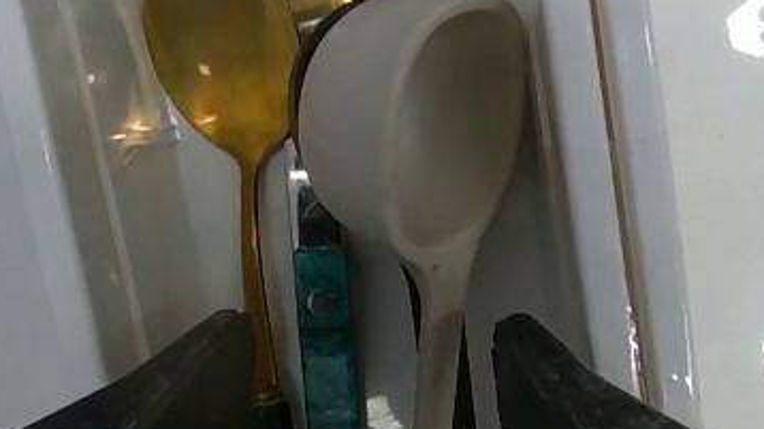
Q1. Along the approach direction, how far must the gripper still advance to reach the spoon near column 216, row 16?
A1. Something like 2.4 in.

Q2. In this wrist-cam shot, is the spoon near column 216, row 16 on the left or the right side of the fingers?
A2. Left.

